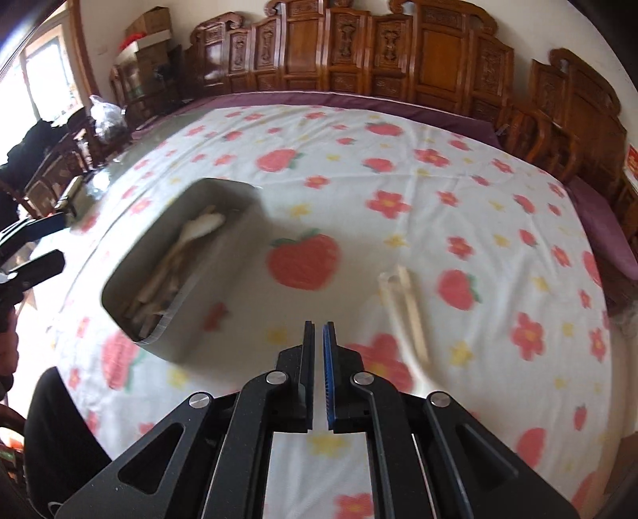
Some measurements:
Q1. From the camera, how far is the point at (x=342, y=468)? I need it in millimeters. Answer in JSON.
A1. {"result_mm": 146}

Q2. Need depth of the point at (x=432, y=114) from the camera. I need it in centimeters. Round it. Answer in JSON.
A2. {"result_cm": 79}

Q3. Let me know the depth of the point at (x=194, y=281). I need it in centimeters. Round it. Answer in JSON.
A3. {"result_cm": 19}

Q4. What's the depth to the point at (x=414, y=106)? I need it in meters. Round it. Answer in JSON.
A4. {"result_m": 0.85}

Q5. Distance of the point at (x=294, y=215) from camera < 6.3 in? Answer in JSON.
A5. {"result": false}

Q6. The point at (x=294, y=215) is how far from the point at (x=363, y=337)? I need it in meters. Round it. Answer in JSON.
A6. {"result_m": 0.17}

